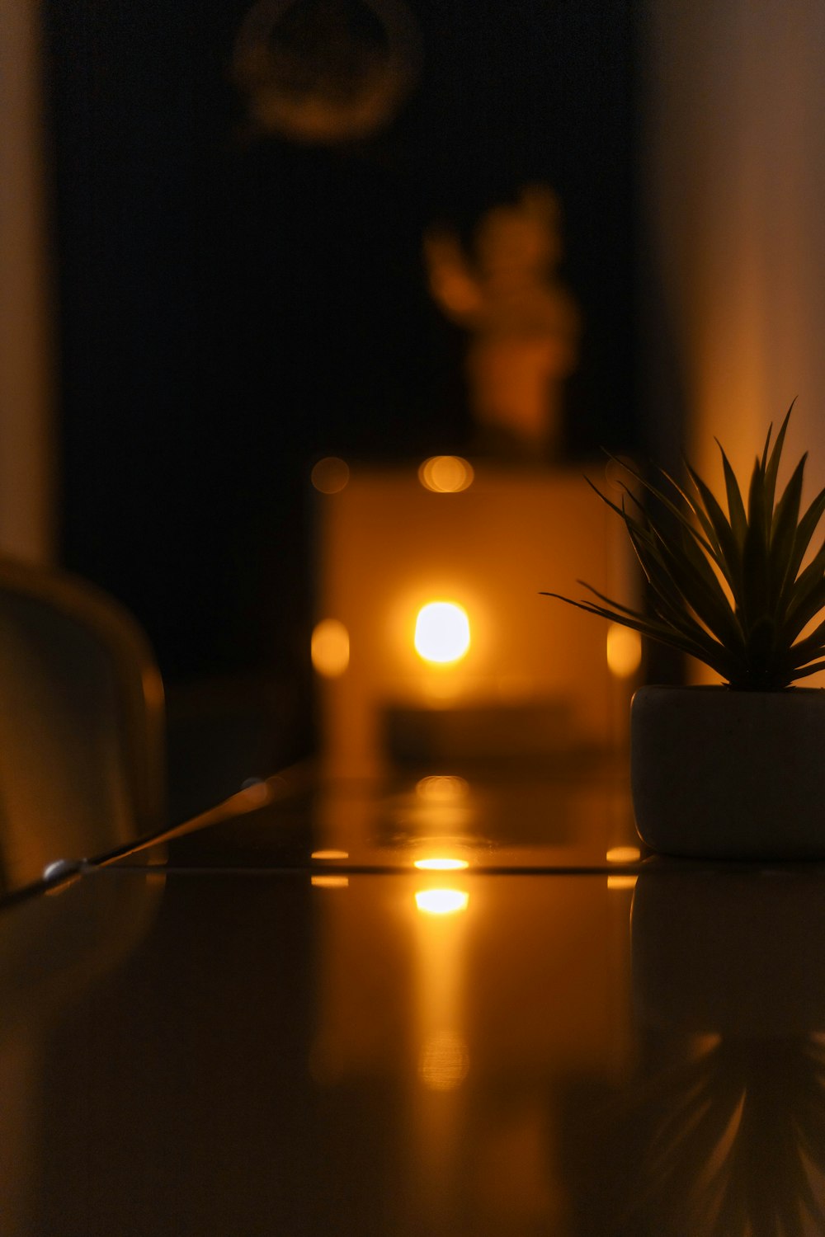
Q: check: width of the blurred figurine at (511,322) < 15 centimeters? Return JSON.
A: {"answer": true}
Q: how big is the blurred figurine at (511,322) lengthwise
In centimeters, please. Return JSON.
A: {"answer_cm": 16.0}
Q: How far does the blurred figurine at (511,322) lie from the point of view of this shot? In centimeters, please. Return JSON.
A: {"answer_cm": 110.9}
